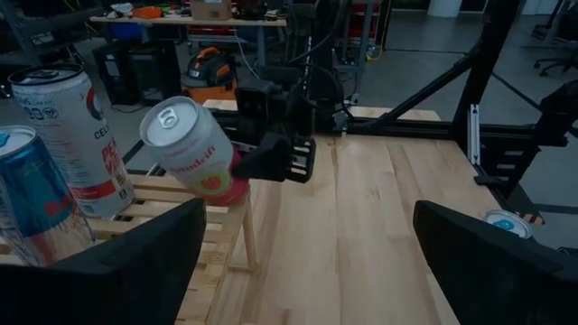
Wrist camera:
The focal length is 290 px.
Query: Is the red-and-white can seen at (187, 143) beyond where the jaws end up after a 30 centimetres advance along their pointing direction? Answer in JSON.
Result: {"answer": false}
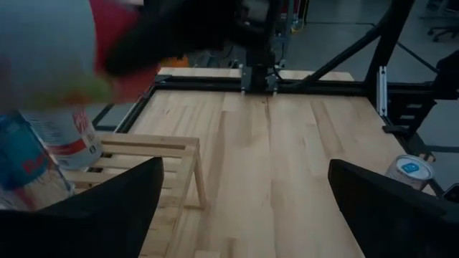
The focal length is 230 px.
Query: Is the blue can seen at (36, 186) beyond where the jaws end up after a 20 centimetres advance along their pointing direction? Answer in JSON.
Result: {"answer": false}
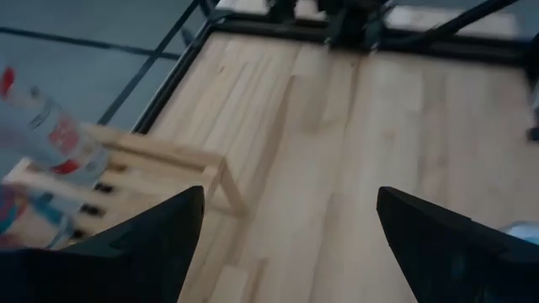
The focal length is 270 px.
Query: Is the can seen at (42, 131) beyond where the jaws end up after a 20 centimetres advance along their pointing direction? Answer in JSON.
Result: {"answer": false}
